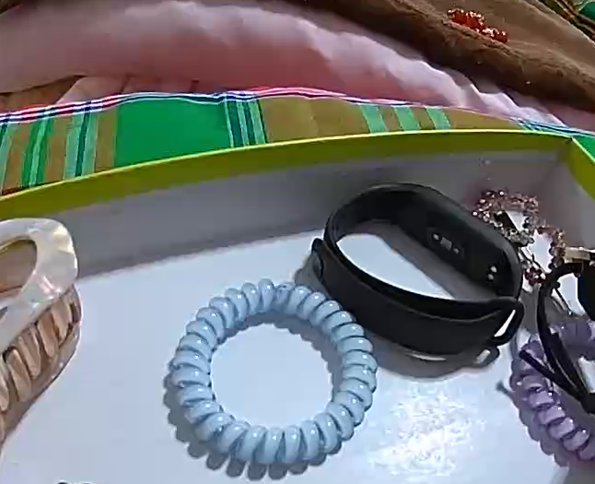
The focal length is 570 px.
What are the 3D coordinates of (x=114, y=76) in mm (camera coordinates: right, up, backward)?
(-126, 121, -373)

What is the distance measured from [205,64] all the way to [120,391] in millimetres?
270

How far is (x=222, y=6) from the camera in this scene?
13.67 inches

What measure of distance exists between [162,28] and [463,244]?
26.3cm

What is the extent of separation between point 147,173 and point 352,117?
107 millimetres

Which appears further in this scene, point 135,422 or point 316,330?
point 316,330

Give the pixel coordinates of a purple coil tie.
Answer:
(585, 421)

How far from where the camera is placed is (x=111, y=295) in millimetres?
163

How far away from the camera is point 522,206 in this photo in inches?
8.27

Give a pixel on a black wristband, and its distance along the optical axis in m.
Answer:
(419, 274), 0.183 m

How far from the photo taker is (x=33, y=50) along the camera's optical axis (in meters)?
0.371

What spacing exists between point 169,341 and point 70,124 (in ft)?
0.377

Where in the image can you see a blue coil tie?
[272, 375]

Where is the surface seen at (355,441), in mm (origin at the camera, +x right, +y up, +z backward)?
(15, -51, -138)

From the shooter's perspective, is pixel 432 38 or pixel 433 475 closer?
pixel 433 475

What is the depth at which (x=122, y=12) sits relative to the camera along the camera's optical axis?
348 mm

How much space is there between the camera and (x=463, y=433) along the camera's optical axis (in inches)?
5.64

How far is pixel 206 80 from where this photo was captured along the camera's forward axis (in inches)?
14.61

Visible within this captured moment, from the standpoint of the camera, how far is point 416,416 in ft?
0.477

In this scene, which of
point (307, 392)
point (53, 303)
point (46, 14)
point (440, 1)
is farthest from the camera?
point (440, 1)
